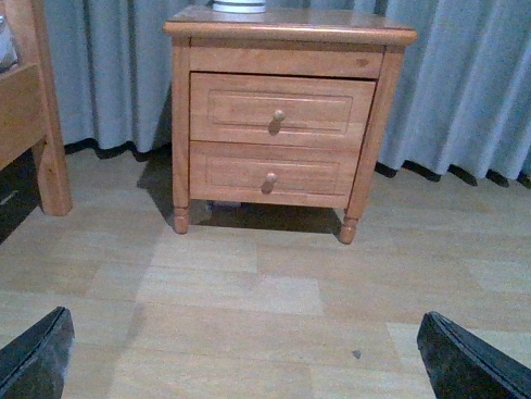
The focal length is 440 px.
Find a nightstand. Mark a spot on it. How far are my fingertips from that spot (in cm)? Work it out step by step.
Where the fingertips would meet: at (242, 327), depth ~ 10.2 cm
Nightstand: at (283, 90), depth ~ 87.2 cm
Ahead = object depth - fingertip depth = 87.2 - 10.2 = 77.0 cm
Right of the fingertips ~ 15.1 cm
Down from the fingertips ~ -31.3 cm
Straight-line distance = sqrt(ahead**2 + right**2 + down**2) = sqrt(77.0**2 + 15.1**2 + (-31.3)**2) = 84.5 cm
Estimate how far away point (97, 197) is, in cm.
124.3
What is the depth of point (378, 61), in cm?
82.4
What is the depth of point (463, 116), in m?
1.246
